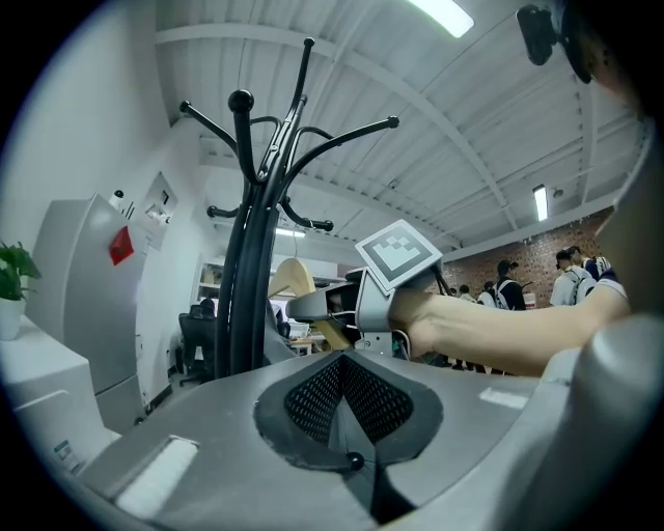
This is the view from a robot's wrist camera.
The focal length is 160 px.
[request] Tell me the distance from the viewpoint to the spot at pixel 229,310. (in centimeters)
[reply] approximately 15.1cm
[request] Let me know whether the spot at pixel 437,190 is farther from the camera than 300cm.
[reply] nope
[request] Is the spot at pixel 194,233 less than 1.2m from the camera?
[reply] nope
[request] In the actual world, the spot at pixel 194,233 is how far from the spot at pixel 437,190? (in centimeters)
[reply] approximately 380.1cm
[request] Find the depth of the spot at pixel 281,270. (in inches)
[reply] approximately 10.1in
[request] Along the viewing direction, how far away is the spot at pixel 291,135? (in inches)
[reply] approximately 9.3in
